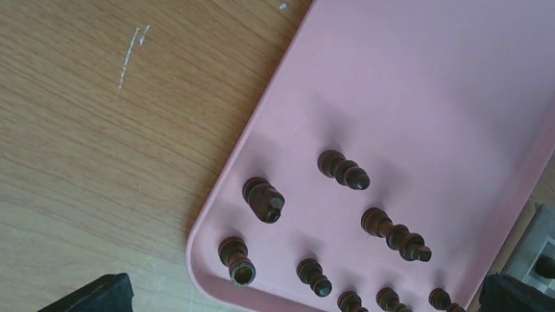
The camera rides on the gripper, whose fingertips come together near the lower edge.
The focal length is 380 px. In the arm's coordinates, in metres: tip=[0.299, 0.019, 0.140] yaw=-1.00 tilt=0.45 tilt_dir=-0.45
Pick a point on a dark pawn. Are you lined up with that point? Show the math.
Dark pawn: pixel (308, 270)
Spot straight below the gripper: (224, 187)
Gap right in the picture ≈ 0.051 m
Gap up in the picture ≈ -0.060 m
Picture right, in the arm's axes = (cos(yaw), sin(yaw)) = (cos(-1.00), sin(-1.00)) = (0.540, -0.841)
Picture up, in the arm's axes = (-sin(yaw), cos(yaw)) = (0.841, 0.540)
Move = gap right × picture right + gap up × picture up = 0.051 × (0.540, -0.841) + (-0.060) × (0.841, 0.540) = (-0.023, -0.075) m
Target = tip + move = (0.299, 0.019) + (-0.023, -0.075) = (0.276, -0.056) m
Length of the move = √((-0.023)² + (-0.075)²) = 0.078 m
Lined up (within 0.02 m)? 0.078 ≥ 0.02, so no
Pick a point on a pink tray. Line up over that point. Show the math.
Pink tray: pixel (446, 52)
Spot straight below the gripper: (224, 187)
Gap right in the picture ≈ 0.150 m
Gap up in the picture ≈ 0.073 m
Picture right, in the arm's axes = (cos(yaw), sin(yaw)) = (cos(-1.00), sin(-1.00)) = (0.540, -0.841)
Picture up, in the arm's axes = (-sin(yaw), cos(yaw)) = (0.841, 0.540)
Move = gap right × picture right + gap up × picture up = 0.150 × (0.540, -0.841) + 0.073 × (0.841, 0.540) = (0.142, -0.087) m
Target = tip + move = (0.299, 0.019) + (0.142, -0.087) = (0.441, -0.068) m
Length of the move = √(0.142² + (-0.087)²) = 0.167 m
Lined up before moving (within 0.02 m)? 0.167 ≥ 0.02, so no
